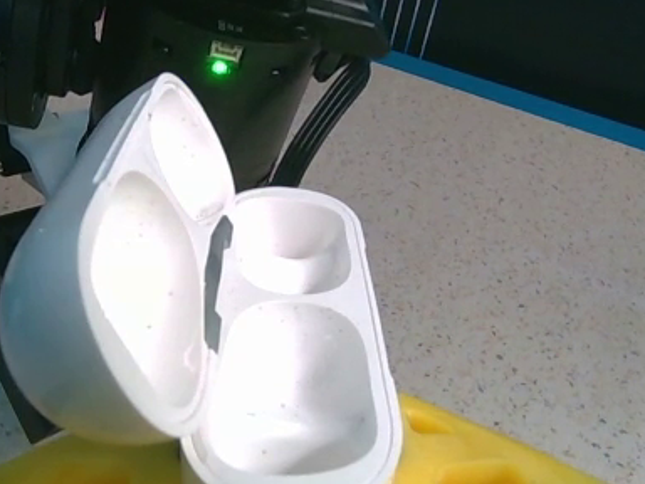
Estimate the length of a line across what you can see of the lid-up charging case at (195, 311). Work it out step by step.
Actual size ≈ 3.9 cm
Endpoints: (49, 200), (396, 463)
Apparent size = √((396 - 49)² + (463 - 200)²) = 435 px
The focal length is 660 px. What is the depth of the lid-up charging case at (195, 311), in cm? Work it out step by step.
Distance from the camera = focal length × actual size / apparent size = 660 × 3.9 / 435 = 5.9 cm
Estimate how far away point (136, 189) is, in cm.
6.5
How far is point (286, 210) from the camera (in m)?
0.097
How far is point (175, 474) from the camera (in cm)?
6.4
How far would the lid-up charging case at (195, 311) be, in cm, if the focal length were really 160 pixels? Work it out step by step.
Distance from the camera = focal length × actual size / apparent size = 160 × 3.9 / 435 = 1.4 cm
